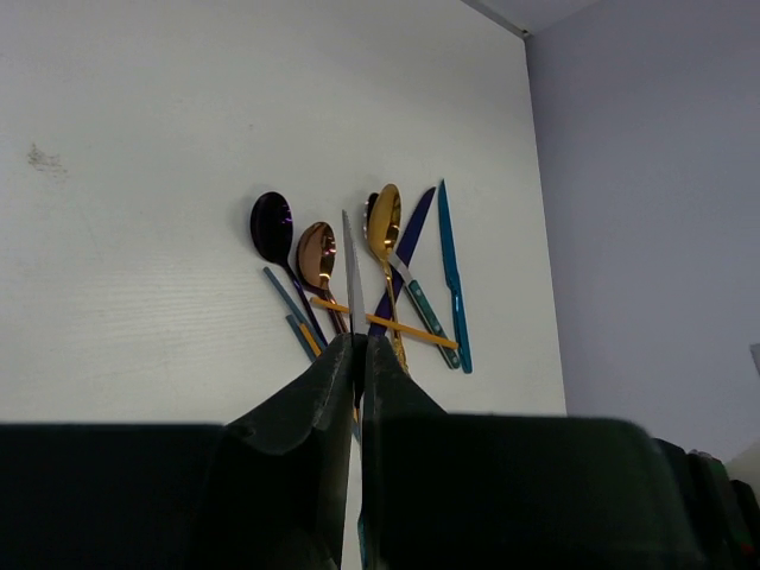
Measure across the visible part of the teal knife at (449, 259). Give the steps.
Actual size ≈ 20.6 cm
Opposite edges: (438, 185), (467, 373)
Apparent size = √((467 − 438)² + (373 − 185)²) = 190 px
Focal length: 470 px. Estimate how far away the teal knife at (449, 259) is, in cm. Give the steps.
Distance = focal length × actual size / apparent size = 470 × 20.6 / 190 = 51.0 cm
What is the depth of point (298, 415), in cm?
8.3
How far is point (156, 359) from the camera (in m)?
0.28
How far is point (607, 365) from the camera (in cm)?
68.2
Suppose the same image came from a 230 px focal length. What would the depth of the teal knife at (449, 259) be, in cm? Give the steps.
Distance = focal length × actual size / apparent size = 230 × 20.6 / 190 = 24.9 cm
